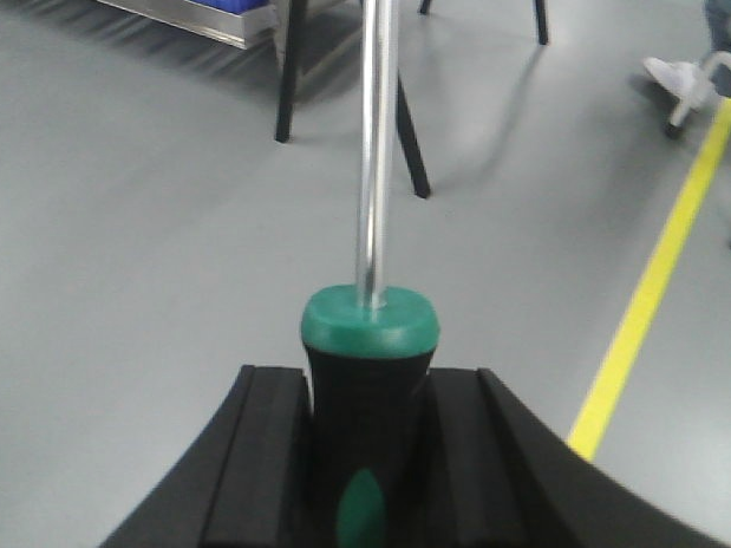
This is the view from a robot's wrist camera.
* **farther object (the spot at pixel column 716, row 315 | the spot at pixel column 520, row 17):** The spot at pixel column 520, row 17.
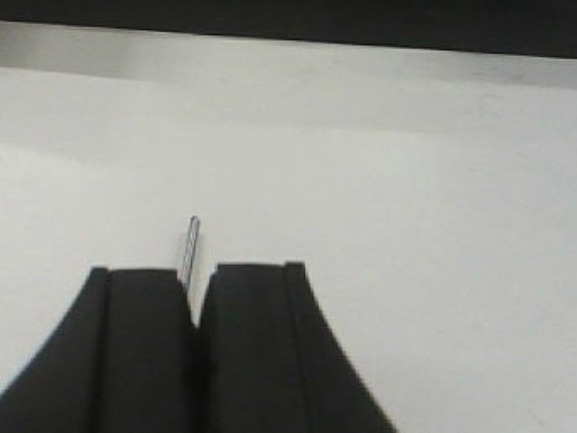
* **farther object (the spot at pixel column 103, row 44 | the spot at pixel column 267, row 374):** The spot at pixel column 103, row 44.
